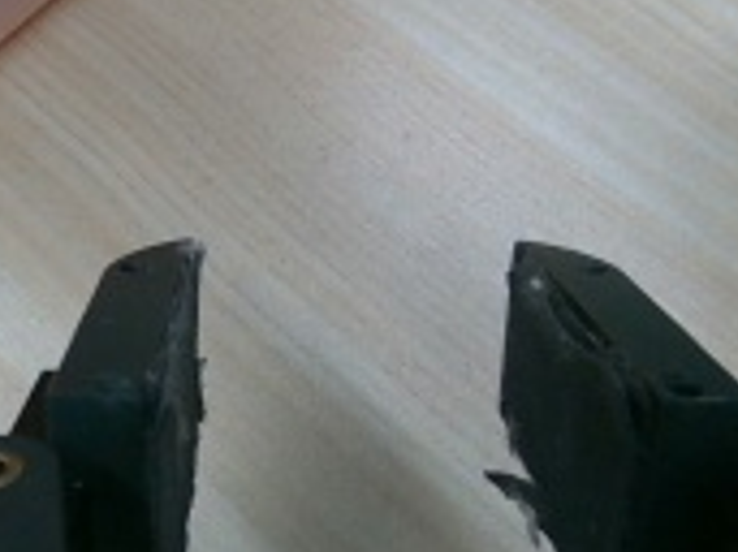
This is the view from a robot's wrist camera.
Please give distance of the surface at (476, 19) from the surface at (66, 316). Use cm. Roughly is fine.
8 cm
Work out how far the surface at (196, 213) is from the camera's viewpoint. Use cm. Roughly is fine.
14 cm
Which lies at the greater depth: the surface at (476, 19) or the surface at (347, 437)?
the surface at (476, 19)
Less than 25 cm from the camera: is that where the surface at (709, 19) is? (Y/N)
Y
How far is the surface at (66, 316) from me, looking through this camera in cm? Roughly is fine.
13 cm
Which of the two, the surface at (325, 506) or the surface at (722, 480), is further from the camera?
the surface at (325, 506)
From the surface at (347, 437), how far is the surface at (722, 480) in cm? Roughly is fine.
6 cm
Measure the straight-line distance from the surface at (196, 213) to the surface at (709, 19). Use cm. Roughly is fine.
9 cm
